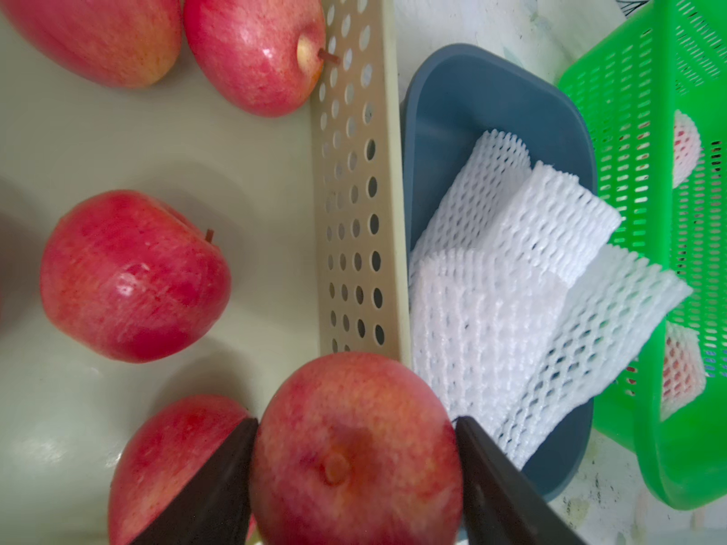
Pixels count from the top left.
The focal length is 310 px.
(1) how far the surface at (263, 28) from the surface at (584, 408)
Answer in centimeters.
Solution: around 27.8 cm
(2) Does the surface at (475, 34) lie farther from the camera than the surface at (560, 42)?
Solution: no
(3) From the camera, how far is the surface at (263, 28) in centimeters?
Solution: around 12.6 cm
(4) I want the one farther from the camera, the surface at (535, 300) or the surface at (537, 126).
Solution: the surface at (537, 126)
